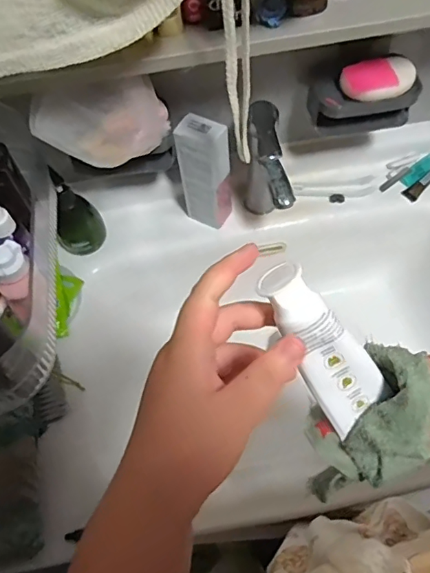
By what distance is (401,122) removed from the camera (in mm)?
631

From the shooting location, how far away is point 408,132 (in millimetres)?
752

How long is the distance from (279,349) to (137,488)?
0.100 metres

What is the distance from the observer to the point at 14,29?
14.70 inches

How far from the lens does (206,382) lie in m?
0.244

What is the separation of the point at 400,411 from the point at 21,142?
1.564ft

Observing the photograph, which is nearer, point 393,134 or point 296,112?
point 296,112

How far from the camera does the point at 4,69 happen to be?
15.62 inches

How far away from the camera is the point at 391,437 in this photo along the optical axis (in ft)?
0.932

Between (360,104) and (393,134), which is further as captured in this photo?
(393,134)

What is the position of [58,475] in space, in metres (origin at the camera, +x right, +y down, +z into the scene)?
(-0.179, 0.217, 0.563)

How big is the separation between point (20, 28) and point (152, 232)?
41.0 cm

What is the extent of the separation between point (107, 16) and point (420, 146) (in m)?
0.568

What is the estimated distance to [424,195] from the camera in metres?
0.732

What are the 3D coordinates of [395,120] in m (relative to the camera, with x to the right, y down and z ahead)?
(0.242, -0.223, 0.627)

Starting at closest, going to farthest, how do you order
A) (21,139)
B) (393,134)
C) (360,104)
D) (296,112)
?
(21,139) → (360,104) → (296,112) → (393,134)

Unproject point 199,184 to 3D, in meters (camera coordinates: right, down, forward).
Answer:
(-0.021, -0.141, 0.653)

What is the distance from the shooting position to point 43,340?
0.449 meters

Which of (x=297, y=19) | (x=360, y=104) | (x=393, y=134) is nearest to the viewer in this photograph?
(x=297, y=19)

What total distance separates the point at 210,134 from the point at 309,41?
0.548ft

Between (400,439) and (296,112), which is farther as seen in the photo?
(296,112)

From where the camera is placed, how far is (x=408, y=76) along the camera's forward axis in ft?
1.914

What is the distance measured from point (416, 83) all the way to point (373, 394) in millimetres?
463
